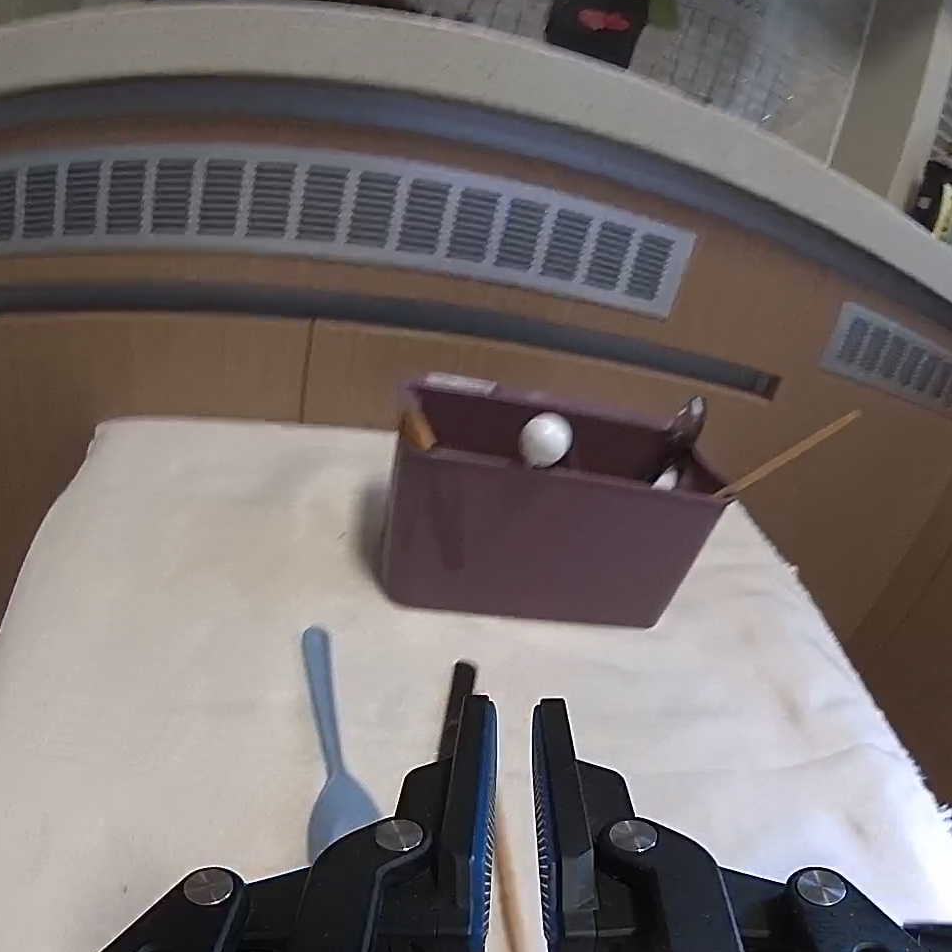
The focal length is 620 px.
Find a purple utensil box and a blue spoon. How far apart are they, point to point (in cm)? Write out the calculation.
Purple utensil box: at (546, 525), depth ≈ 31.8 cm
Blue spoon: at (328, 755), depth ≈ 25.4 cm
Gap in the image plane ≈ 14.4 cm
Depth gap = 31.8 - 25.4 = 6.4 cm
Distance = √(gap in the image plane² + depth gap²) = √(14.4² + 6.4²) = 15.8 cm
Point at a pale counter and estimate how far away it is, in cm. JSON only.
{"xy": [306, 65], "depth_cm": 28.9}
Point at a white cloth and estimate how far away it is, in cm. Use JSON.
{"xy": [156, 675], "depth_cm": 26.1}
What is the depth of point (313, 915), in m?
0.06
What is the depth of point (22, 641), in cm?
24.6
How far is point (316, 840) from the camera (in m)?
0.21
